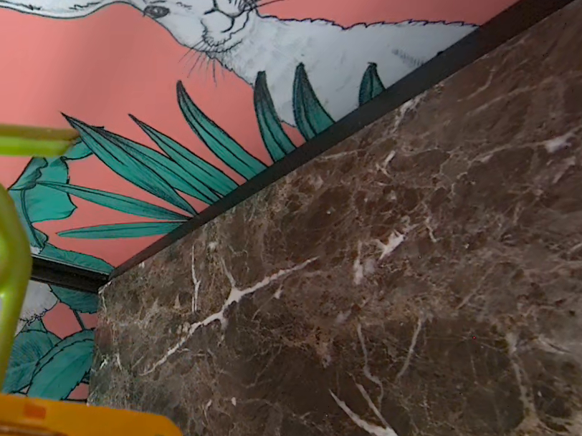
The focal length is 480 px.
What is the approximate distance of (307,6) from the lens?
1.097 feet

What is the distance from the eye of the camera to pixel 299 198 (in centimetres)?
41.6

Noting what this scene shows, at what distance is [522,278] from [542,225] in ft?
0.085

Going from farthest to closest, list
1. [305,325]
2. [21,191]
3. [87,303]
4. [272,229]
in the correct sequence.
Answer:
[87,303] > [21,191] > [272,229] > [305,325]

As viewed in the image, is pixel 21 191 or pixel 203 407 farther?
pixel 21 191

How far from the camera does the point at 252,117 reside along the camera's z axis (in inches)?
16.81

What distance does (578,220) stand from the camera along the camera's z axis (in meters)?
0.276

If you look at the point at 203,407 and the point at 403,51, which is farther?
the point at 203,407

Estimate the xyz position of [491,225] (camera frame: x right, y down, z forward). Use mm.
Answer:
(97, 3, 302)

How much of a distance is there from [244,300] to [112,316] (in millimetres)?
298

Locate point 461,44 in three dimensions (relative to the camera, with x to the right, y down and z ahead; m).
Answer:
(0.102, -0.106, 0.365)

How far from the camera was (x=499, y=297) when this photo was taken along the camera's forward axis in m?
0.290

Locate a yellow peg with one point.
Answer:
[41,434]

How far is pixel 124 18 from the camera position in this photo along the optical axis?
321 mm

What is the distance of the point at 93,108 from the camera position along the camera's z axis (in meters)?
0.396

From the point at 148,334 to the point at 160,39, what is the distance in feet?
1.120

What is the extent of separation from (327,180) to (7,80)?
274mm

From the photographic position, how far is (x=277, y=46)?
14.27 inches
